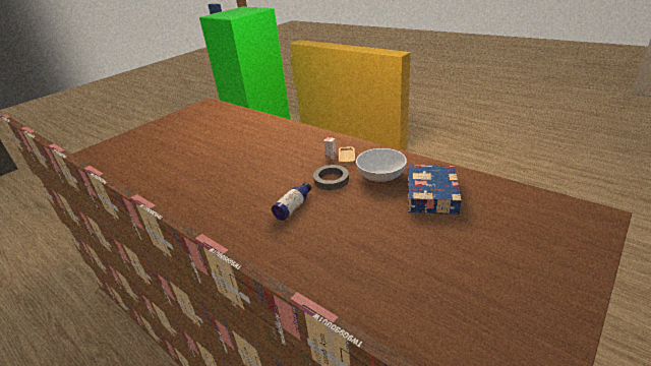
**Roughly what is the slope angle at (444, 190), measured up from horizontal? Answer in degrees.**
0°

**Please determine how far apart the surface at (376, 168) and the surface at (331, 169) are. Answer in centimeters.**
14.5 cm

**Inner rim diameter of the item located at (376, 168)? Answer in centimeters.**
14.5 cm

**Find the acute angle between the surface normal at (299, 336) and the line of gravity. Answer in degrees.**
90°

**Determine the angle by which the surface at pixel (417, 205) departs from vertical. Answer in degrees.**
0°

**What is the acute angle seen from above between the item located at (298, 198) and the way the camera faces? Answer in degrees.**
35°

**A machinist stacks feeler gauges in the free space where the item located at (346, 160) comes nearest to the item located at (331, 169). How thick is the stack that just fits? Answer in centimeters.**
3.7 cm

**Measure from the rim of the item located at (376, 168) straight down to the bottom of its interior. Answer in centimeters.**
5.5 cm

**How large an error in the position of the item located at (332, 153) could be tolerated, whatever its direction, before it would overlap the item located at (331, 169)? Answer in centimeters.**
7.8 cm

